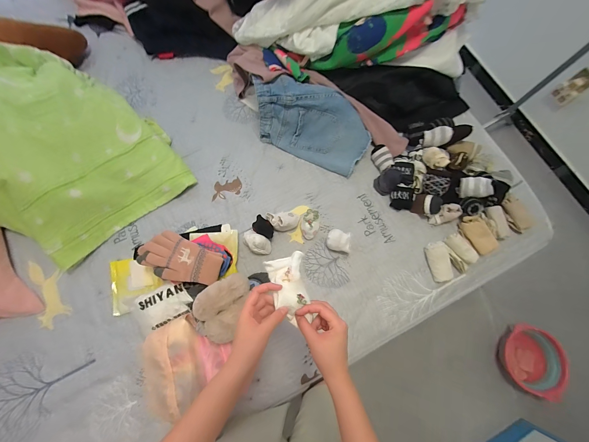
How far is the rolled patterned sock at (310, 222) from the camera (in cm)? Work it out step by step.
Edges: (309, 208), (310, 239)
True size ≈ 9.2 cm
Apparent size = √((310 − 309)² + (239 − 208)²) = 31 px
Focal length ≈ 260 px
Depth = focal length × true size ÷ apparent size = 260 × 9.2 ÷ 31 = 77.2 cm
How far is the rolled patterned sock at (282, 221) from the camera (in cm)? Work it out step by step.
Edges: (266, 218), (299, 216)
True size ≈ 9.8 cm
Apparent size = √((299 − 266)² + (218 − 216)²) = 33 px
Depth = focal length × true size ÷ apparent size = 260 × 9.8 ÷ 33 = 77.2 cm
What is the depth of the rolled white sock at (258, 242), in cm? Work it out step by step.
Edges: (242, 235), (271, 251)
True size ≈ 9.3 cm
Apparent size = √((271 − 242)² + (251 − 235)²) = 33 px
Depth = focal length × true size ÷ apparent size = 260 × 9.3 ÷ 33 = 73.3 cm
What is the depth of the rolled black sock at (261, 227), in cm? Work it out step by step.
Edges: (252, 223), (273, 234)
True size ≈ 6.9 cm
Apparent size = √((273 − 252)² + (234 − 223)²) = 24 px
Depth = focal length × true size ÷ apparent size = 260 × 6.9 ÷ 24 = 74.8 cm
